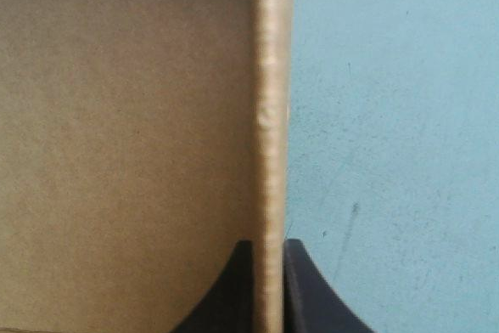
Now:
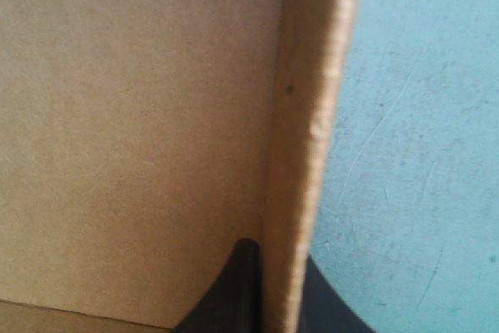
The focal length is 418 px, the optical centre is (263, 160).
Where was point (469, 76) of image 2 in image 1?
[312, 115]
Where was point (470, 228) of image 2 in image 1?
[311, 211]
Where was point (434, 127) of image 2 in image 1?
[288, 146]
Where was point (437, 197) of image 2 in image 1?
[289, 190]
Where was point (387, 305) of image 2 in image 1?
hidden
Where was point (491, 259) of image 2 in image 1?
[325, 232]
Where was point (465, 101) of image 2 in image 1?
[309, 130]
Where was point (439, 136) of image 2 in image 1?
[291, 151]
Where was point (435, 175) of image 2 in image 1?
[288, 176]
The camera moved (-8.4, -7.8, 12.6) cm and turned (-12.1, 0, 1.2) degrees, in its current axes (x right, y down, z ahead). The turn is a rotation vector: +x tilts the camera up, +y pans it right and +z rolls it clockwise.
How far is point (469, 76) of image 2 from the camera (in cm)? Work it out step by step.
Same point in image 1: (312, 115)
Lens distortion: small
Without the rotation = (312, 115) rotated by (12.1, 0, -1.2) degrees = (312, 21)
Parallax in x = 312 − 469 = -157 px
Pixels from centre = 312 − 263 = 49 px
Depth = (focal length × move right − pixels from centre × move ahead) ÷ parallax = (418 × (-8.4) − 49 × 12.6) ÷ (-157) = (-3511.2 − 617.4) ÷ (-157) = -4128.6 ÷ (-157) = 26.3 cm
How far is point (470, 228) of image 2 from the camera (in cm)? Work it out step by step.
Same point in image 1: (311, 211)
Lens distortion: small
Without the rotation = (311, 211) rotated by (12.1, 0, -1.2) degrees = (311, 121)
Parallax in x = 311 − 470 = -159 px
Pixels from centre = 311 − 263 = 48 px
Depth = (focal length × move right − pixels from centre × move ahead) ÷ parallax = (418 × (-8.4) − 48 × 12.6) ÷ (-159) = (-3511.2 − 604.8) ÷ (-159) = -4116 ÷ (-159) = 25.9 cm
